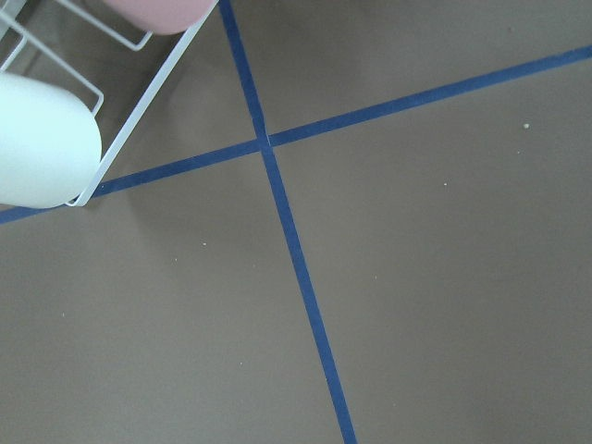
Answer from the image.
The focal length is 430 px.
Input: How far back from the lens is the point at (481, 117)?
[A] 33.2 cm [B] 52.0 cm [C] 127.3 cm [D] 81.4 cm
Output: [A]
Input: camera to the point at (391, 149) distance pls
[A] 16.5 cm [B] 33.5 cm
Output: [B]
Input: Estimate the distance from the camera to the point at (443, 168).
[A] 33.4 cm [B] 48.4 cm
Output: [A]
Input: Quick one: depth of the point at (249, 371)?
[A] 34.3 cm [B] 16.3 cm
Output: [A]
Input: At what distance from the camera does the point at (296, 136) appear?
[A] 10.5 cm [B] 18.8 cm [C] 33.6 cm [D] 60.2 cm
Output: [C]
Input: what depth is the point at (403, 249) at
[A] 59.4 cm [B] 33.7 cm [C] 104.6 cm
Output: [B]
